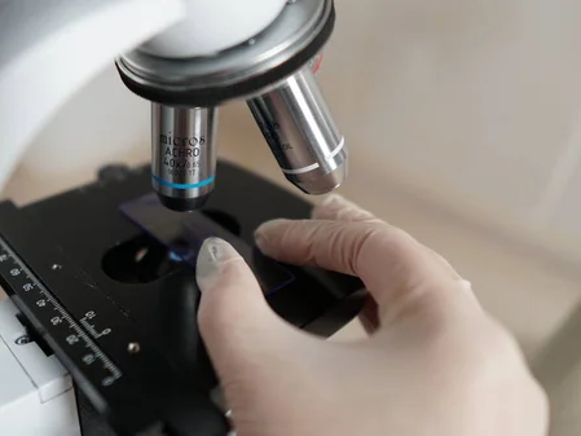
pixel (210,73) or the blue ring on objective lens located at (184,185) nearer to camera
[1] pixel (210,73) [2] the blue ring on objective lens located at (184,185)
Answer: 1
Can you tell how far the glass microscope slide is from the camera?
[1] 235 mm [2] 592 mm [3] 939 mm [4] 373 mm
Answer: 4
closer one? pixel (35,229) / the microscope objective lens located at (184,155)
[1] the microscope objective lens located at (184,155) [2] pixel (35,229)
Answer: 1
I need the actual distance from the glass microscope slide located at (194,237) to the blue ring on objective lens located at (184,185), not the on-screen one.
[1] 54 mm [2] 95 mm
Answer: 1
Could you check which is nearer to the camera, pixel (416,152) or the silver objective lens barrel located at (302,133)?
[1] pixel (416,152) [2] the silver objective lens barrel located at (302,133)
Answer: 2
